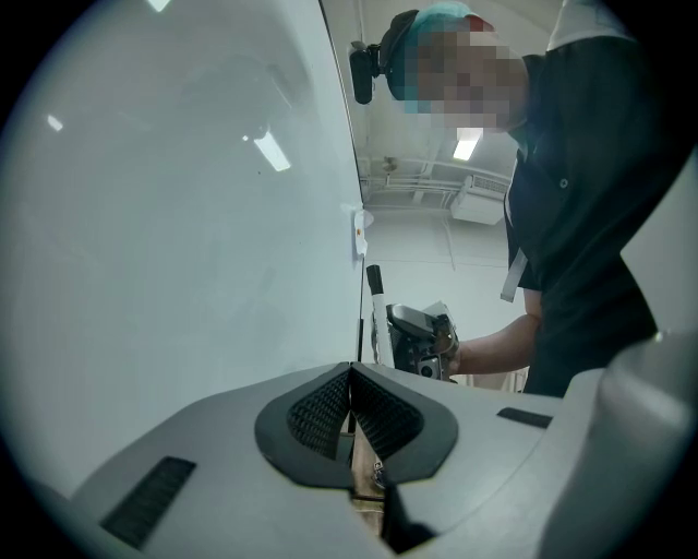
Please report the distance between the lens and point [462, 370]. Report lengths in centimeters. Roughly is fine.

around 26cm

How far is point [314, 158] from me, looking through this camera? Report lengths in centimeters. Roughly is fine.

around 21cm

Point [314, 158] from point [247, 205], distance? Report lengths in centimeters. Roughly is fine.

around 17cm

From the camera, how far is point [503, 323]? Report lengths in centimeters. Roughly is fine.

around 201cm

